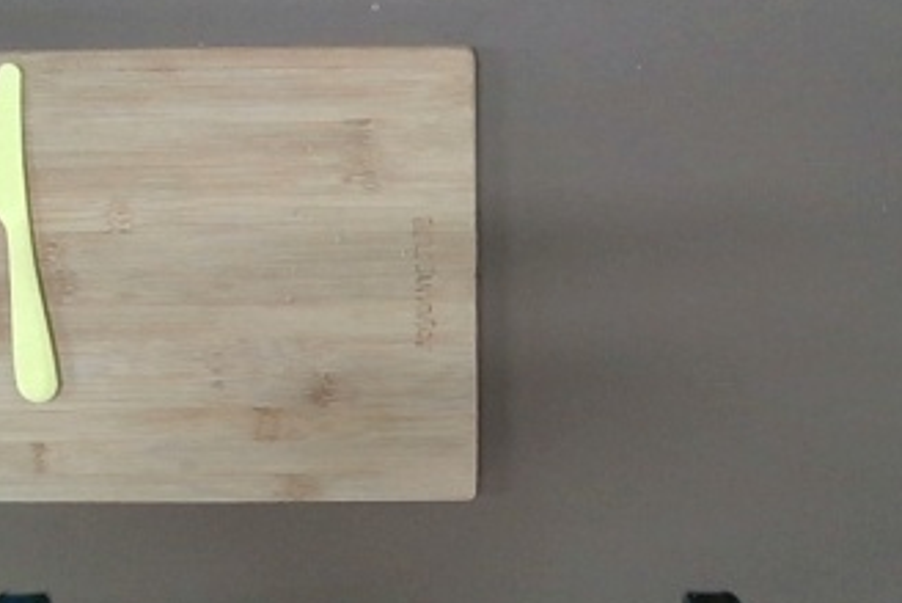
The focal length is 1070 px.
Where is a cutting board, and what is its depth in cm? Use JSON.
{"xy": [254, 216], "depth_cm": 53.4}
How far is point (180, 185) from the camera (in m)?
0.531
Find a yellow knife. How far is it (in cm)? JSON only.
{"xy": [4, 139], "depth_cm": 52.5}
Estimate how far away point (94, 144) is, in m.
0.527
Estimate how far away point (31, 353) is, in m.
0.547
